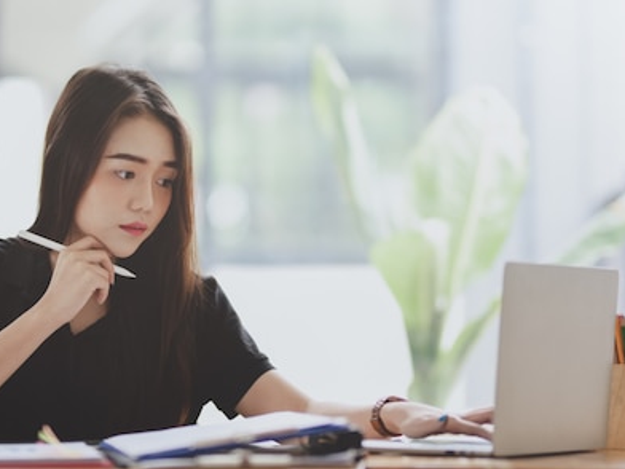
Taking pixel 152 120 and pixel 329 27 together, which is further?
pixel 329 27

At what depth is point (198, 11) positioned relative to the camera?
14.2 feet

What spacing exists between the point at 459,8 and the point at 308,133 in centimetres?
70

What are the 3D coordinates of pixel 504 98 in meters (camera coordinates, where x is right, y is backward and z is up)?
(0.68, -4.31, 0.48)

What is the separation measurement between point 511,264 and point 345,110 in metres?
2.36

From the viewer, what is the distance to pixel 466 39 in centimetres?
437

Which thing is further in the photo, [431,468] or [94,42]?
[94,42]

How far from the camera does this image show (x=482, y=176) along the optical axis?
4146mm

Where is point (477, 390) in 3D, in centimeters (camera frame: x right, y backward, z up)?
(60, -440, -56)

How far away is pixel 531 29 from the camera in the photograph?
4359 millimetres

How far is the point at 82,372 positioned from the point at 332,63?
6.53 ft

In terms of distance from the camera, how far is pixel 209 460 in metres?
1.64

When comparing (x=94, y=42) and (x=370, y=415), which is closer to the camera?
(x=370, y=415)

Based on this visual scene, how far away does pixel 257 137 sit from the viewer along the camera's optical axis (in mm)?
4360

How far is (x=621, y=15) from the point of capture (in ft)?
13.8

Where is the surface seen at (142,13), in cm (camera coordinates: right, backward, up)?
(-61, -429, 80)

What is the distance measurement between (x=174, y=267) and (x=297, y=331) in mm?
1865

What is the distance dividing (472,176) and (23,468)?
2772mm

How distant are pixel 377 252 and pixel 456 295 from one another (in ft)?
1.05

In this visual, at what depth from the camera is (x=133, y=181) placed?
8.06 feet

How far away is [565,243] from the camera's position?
427 cm

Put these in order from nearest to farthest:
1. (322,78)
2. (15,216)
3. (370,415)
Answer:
1. (370,415)
2. (15,216)
3. (322,78)

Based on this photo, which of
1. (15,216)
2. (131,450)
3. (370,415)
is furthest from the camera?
(15,216)
